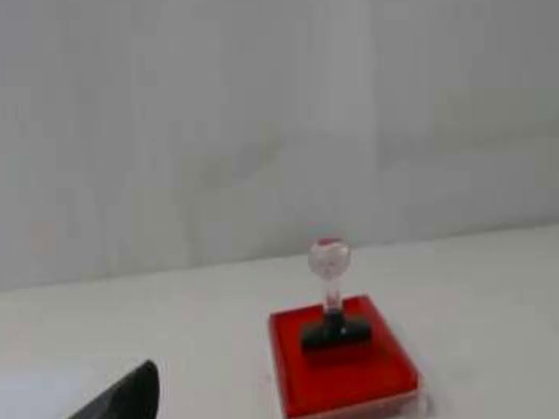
How far from the camera would you say the point at [100, 375] is? Tell me briefly.

Approximately 0.436 meters.

Tell me the distance between the camera and the point at [516, 104]. Tell me briefly.

Roughly 0.559 meters.

Between the point at [457, 403] and the point at [413, 53], which is nearer the lens? Tell me briefly.

The point at [457, 403] sits closer.

What is the depth value of the point at [75, 93]? Tell me briefly.

Roughly 0.598 meters.

Can you tell how far the point at [169, 186] is from the camera? Tell me briefly.

Approximately 0.614 meters.

Camera-to-point at [170, 166] range? Tell me briefly.

Looks like 0.609 meters.

Estimate the real-world distance between the point at [516, 104] and the point at [169, 186]. Tell me briefly.

Looks like 0.403 meters.

